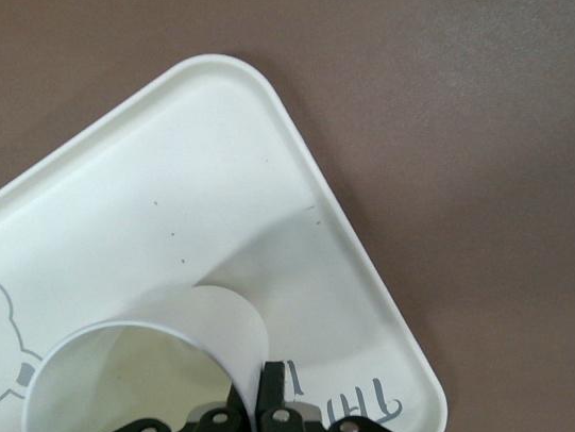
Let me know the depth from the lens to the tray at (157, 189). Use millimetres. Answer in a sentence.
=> The camera is separated from the tray at (157, 189) by 204 millimetres.
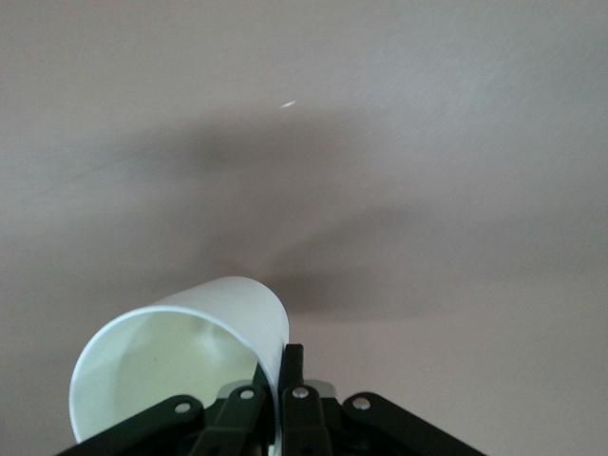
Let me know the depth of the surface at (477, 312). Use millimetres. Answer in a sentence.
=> The camera is separated from the surface at (477, 312) by 239 millimetres.
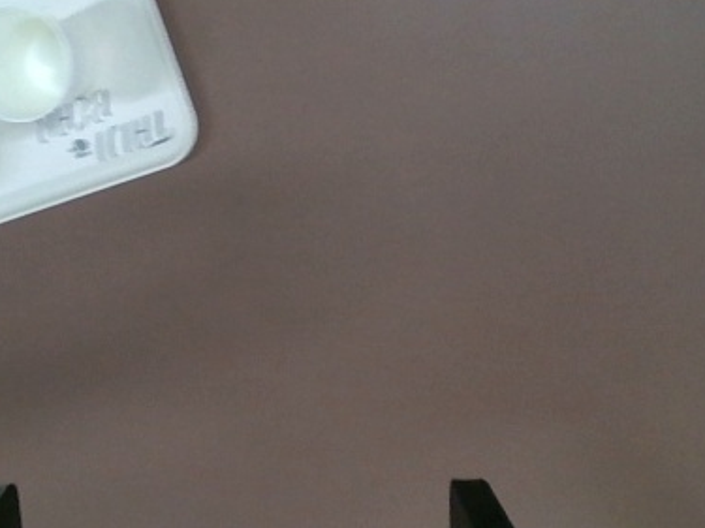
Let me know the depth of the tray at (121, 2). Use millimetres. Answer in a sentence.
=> The camera is separated from the tray at (121, 2) by 517 millimetres.
